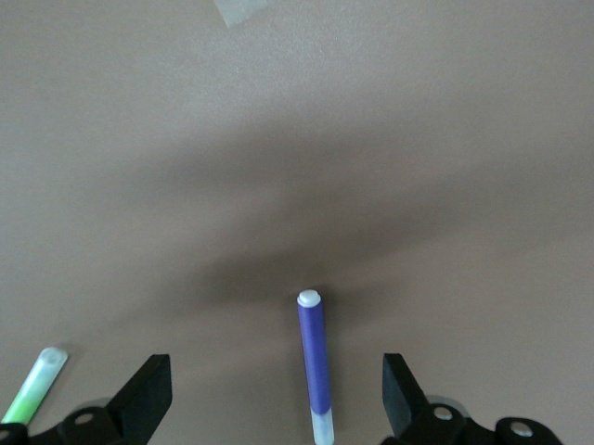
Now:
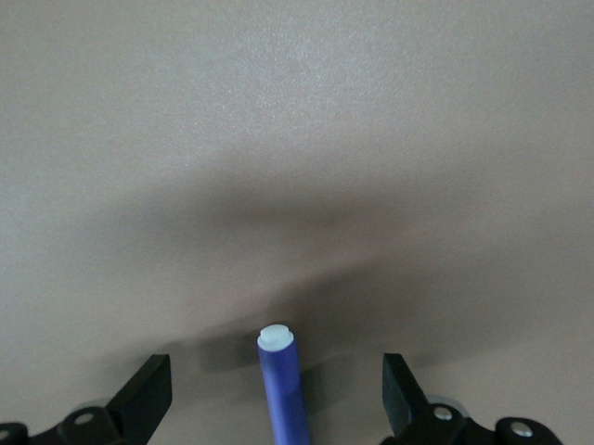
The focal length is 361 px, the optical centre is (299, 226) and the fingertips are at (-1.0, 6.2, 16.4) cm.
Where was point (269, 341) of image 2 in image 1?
[305, 301]
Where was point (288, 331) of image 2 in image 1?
[317, 294]
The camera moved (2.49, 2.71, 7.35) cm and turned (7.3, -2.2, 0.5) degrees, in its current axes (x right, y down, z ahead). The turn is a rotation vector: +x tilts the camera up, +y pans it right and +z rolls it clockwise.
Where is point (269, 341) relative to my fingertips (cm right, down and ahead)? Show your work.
In image 1: (305, 301)
Lens distortion: small
Without the rotation = (305, 301) rotated by (-7.3, 2.2, -0.5) degrees = (320, 351)
Parallax in x = 320 − 269 = 51 px
Pixels from centre = 320 − 299 = 21 px
Depth = (focal length × move right − pixels from centre × move ahead) ÷ parallax = (361 × 2.49 − 21 × 7.35) ÷ 51 = (898.89 − 154.35) ÷ 51 = 744.54 ÷ 51 = 14.6 cm
Right of the camera = (x − centre x) × depth ÷ focal length = (269 − 299) × 14.6 ÷ 361 = -1.2 cm
Down from the camera = (y − centre y) × depth ÷ focal length = (341 − 226) × 14.6 ÷ 361 = 4.7 cm
Offset = (right, down, depth) − fingertips = (-1.2, 4.7, 14.6) − (-1.0, 6.2, 16.4) = (-0.2, -1.5, -1.8) cm
Between the fingers? maybe
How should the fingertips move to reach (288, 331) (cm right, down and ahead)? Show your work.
In image 1: (317, 294)
Lens distortion: small
Without the rotation = (317, 294) rotated by (-7.3, 2.2, -0.5) degrees = (333, 343)
Parallax in x = 333 − 288 = 45 px
Pixels from centre = 333 − 299 = 34 px
Depth = (focal length × move right − pixels from centre × move ahead) ÷ parallax = (361 × 2.49 − 34 × 7.35) ÷ 45 = (898.89 − 249.9) ÷ 45 = 648.99 ÷ 45 = 14.4 cm
Right of the camera = (x − centre x) × depth ÷ focal length = (288 − 299) × 14.4 ÷ 361 = -0.4 cm
Down from the camera = (y − centre y) × depth ÷ focal length = (331 − 226) × 14.4 ÷ 361 = 4.2 cm
Offset = (right, down, depth) − fingertips = (-0.4, 4.2, 14.4) − (-1.0, 6.2, 16.4) = (0.6, -2.0, -2.0) cm
Between the fingers? no
